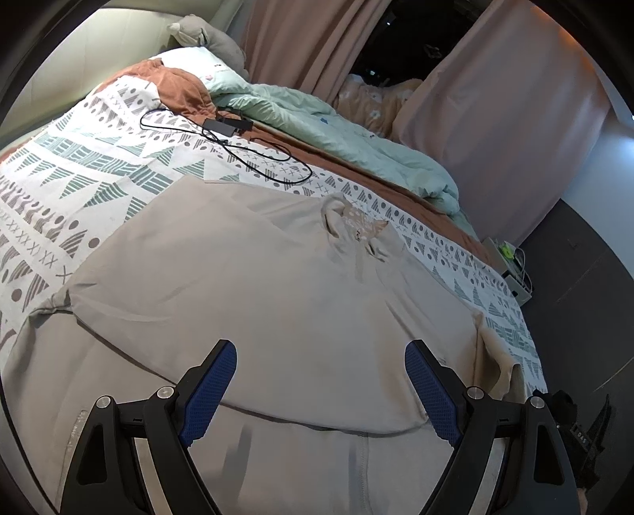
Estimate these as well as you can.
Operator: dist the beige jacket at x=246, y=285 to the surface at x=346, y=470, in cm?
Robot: 20.9 cm
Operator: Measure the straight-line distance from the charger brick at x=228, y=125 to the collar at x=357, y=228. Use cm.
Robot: 42.7 cm
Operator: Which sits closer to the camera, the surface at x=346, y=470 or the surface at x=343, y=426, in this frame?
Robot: the surface at x=346, y=470
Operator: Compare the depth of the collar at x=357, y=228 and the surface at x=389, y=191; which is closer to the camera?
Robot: the collar at x=357, y=228
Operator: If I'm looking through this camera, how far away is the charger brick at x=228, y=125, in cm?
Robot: 50.7 cm
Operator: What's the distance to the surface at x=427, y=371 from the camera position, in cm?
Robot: 8.4 cm
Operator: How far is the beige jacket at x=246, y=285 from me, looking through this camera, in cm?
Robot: 25.4 cm
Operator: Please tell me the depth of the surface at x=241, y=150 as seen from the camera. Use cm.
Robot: 48.6 cm
